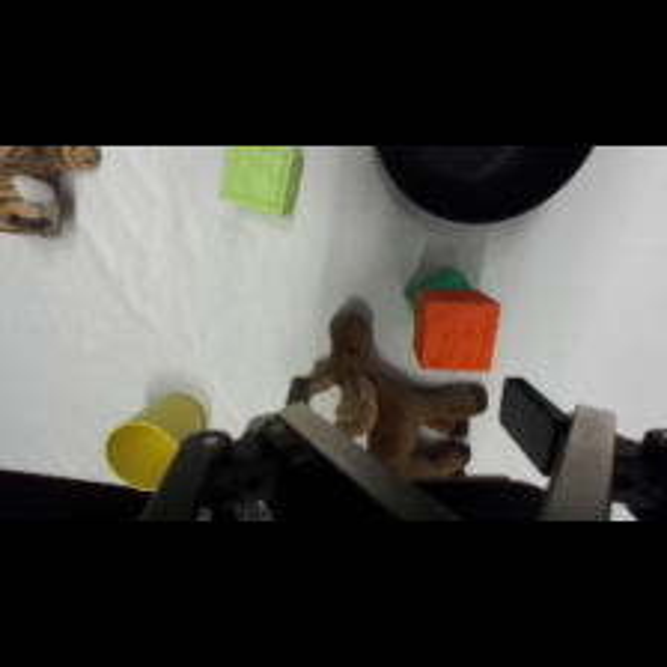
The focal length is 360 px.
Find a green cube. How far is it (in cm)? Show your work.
Pixel: (266, 180)
Edge pixels: (224, 172), (295, 183)
Size in the image = √((295 - 224)² + (183 - 172)²) = 72 px
Real size ≈ 5.9 cm
Distance = focal length · real size / size in the image = 360 · 5.9 / 72 = 29.5 cm
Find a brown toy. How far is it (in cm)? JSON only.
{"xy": [379, 409], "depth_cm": 35.7}
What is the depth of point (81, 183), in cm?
35.8
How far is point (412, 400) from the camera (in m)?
0.365
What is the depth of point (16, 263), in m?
0.388
